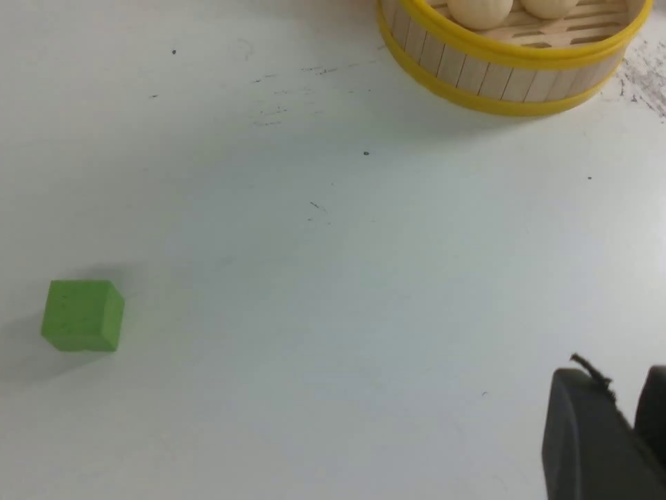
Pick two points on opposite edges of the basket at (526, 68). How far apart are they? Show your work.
Actual size ~ 18.2 cm
Opposite edges: (394, 57), (622, 57)
Size in pixels = 622 - 394 = 228 px
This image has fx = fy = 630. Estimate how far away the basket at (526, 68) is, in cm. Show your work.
Distance from the camera = focal length * actual size / size in pixels = 630 * 18.2 / 228 = 50.3 cm
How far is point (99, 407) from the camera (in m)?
0.384
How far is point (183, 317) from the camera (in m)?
0.414
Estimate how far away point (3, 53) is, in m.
0.498
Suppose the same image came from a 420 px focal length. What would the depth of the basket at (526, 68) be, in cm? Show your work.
Distance from the camera = focal length * actual size / size in pixels = 420 * 18.2 / 228 = 33.5 cm
